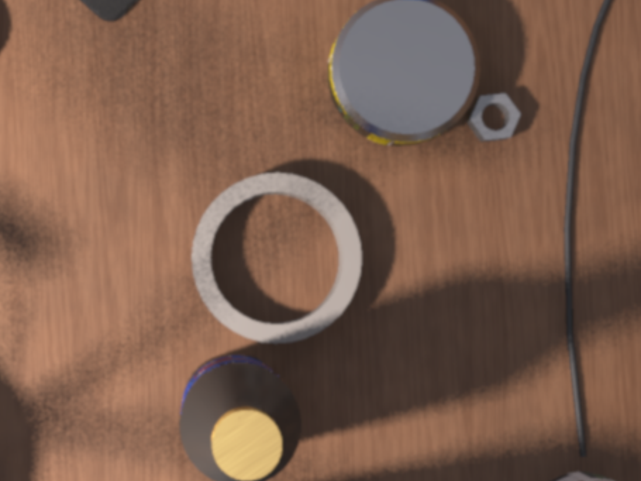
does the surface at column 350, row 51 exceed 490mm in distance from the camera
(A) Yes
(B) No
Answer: (A)
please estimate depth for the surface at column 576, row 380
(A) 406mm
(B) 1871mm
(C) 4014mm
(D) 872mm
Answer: (D)
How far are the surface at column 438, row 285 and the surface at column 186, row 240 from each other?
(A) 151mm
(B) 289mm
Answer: (A)
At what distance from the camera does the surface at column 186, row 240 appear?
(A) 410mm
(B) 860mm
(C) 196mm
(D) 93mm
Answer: (B)
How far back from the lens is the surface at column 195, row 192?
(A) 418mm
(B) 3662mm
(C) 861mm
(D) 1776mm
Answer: (C)
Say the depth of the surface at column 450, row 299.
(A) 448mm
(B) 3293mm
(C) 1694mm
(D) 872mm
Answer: (D)
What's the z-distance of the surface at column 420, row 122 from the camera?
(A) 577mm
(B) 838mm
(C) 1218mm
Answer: (B)
